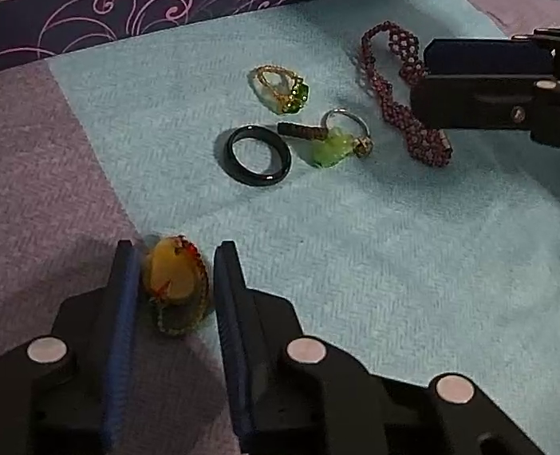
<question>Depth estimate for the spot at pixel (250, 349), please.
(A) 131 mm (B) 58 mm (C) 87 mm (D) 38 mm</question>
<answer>(C)</answer>
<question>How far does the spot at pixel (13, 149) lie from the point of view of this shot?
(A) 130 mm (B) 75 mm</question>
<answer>(A)</answer>
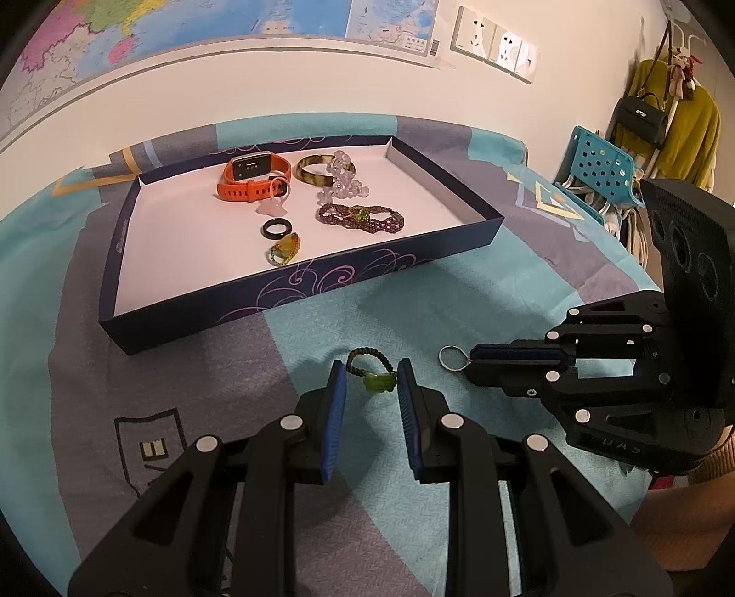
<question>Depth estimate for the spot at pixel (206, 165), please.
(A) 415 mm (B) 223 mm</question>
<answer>(B)</answer>
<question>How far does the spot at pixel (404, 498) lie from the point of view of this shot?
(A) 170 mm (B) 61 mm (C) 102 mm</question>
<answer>(C)</answer>
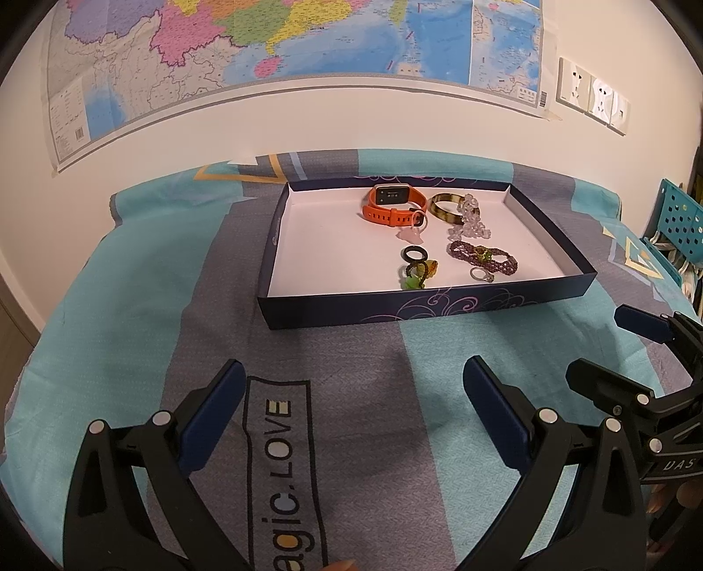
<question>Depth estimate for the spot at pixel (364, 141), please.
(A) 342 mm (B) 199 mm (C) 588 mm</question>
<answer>(A)</answer>
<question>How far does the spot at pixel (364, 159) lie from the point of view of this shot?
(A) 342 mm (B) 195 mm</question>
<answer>(A)</answer>
